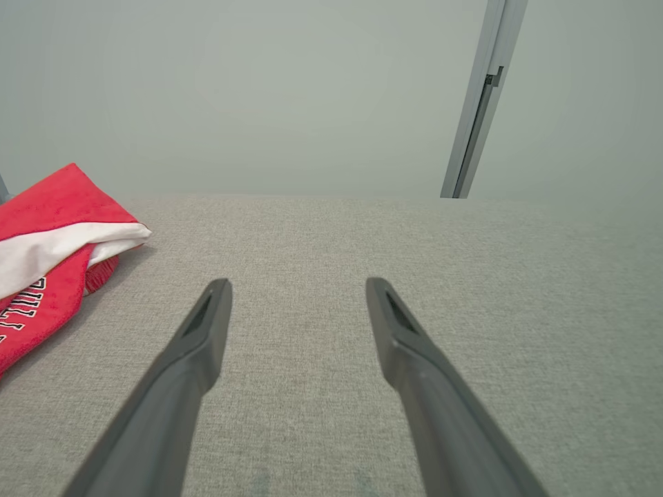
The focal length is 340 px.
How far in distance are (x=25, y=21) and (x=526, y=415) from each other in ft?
2.67

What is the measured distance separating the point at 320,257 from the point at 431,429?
0.24m

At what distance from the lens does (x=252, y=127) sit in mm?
615

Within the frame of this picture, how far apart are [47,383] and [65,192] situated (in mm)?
144

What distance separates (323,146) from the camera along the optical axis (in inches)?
25.40

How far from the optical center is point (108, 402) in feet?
0.60

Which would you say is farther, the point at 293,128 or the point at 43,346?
the point at 293,128

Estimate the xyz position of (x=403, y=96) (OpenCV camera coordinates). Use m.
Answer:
(0.127, -0.268, 0.607)

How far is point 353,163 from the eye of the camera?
2.194ft

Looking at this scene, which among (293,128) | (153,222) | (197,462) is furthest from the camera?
(293,128)

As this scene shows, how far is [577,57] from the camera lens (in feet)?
1.91

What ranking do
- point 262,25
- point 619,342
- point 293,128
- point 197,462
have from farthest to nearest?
point 293,128, point 262,25, point 619,342, point 197,462

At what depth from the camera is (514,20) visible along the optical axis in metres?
0.55

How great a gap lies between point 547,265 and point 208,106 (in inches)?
22.20

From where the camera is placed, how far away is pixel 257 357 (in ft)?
0.69

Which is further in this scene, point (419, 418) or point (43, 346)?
point (43, 346)

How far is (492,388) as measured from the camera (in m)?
0.20

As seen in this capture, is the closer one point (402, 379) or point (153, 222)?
point (402, 379)

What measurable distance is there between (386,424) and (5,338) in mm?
229

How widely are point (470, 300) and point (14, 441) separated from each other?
29.3 cm

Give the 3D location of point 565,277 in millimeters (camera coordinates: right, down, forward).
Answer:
(192, 24, 293)

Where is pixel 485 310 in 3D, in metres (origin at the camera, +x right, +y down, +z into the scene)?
(0.110, 0.045, 0.255)

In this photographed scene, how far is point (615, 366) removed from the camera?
0.22m
